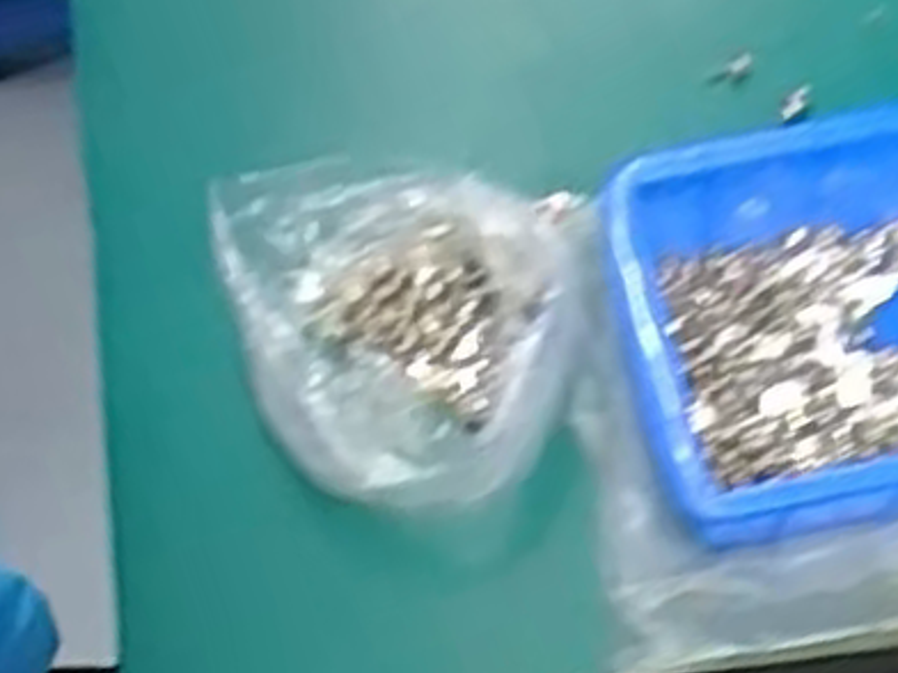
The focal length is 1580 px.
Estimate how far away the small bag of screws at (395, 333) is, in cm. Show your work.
Opposite edges: (213, 258), (579, 258)
Physical size ≈ 9.7 cm
Apparent size = 579 − 213 = 366 px
Depth = focal length × physical size ÷ apparent size = 1580 × 9.7 ÷ 366 = 41.9 cm
